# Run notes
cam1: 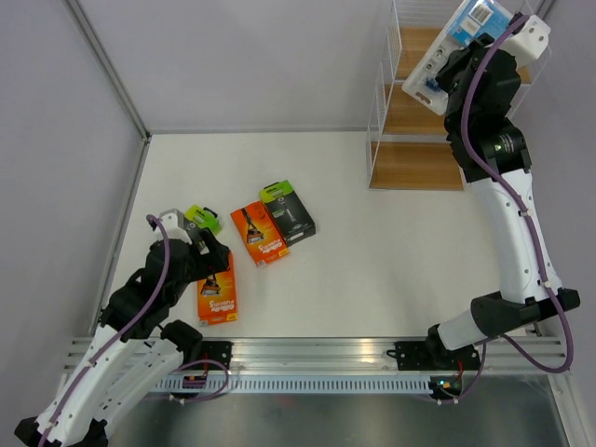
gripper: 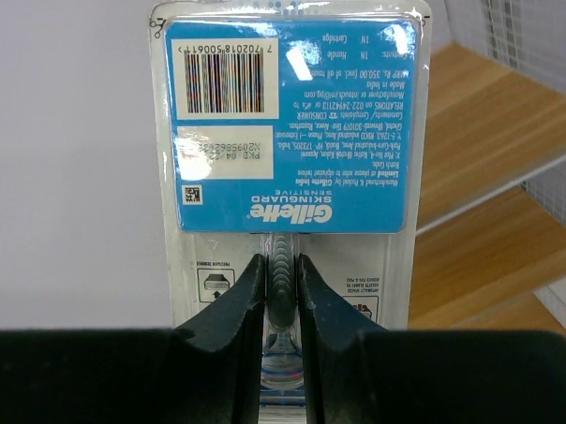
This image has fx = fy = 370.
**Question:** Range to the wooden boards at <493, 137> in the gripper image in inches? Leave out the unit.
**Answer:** 10.8

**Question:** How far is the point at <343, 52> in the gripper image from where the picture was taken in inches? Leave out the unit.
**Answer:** 4.4

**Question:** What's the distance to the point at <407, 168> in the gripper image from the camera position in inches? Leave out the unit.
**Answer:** 4.8

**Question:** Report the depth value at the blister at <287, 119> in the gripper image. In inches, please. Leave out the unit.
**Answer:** 4.7

